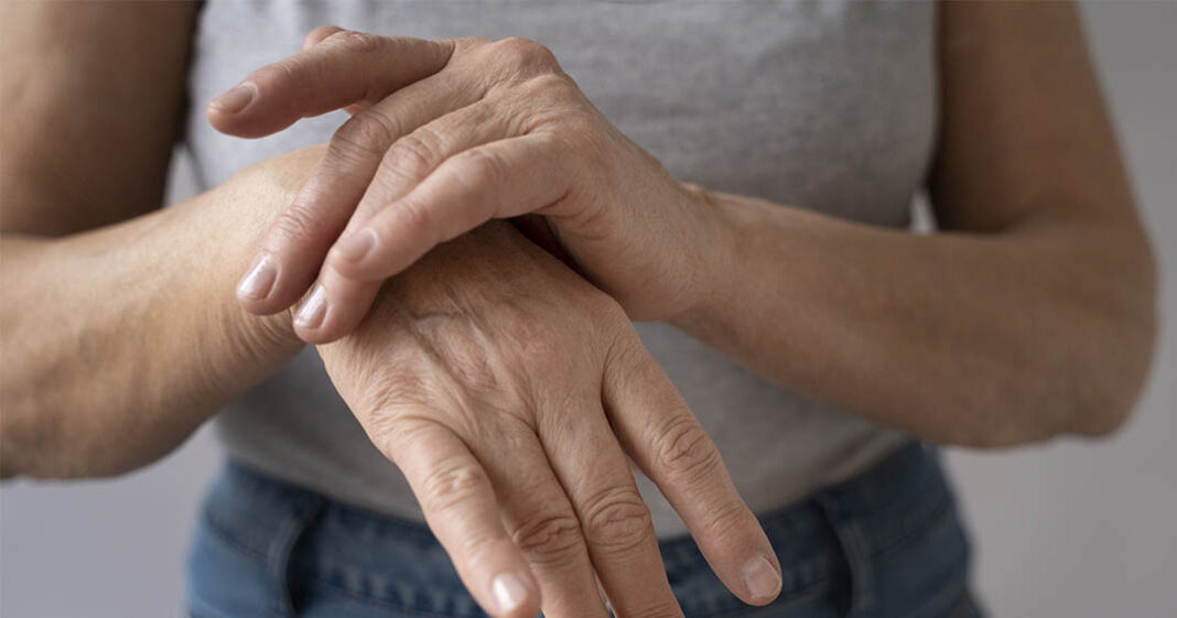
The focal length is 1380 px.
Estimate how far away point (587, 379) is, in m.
0.495
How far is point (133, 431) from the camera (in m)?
0.577
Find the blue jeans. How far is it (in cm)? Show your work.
Position in the image: (418, 578)
Endpoints: (194, 561), (965, 549)
Size in the image = sqrt((965 - 194)^2 + (561 - 549)^2) = 771 px
Actual size ≈ 36.0 cm
Distance = focal length * actual size / size in the image = 1380 * 36.0 / 771 = 64.4 cm
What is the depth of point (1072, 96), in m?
0.729
